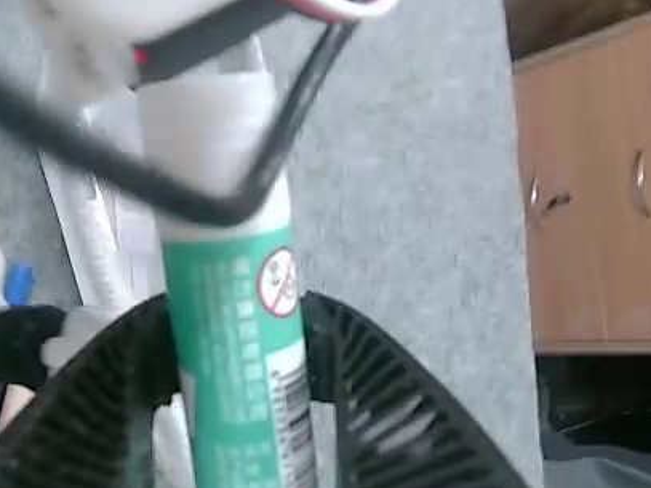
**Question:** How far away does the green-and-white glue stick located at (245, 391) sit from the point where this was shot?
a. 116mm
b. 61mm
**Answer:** a

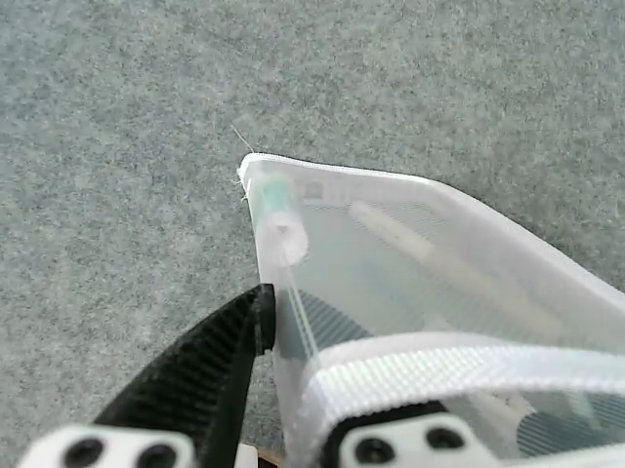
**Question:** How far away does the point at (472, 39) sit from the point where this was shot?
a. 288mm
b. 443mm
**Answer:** a

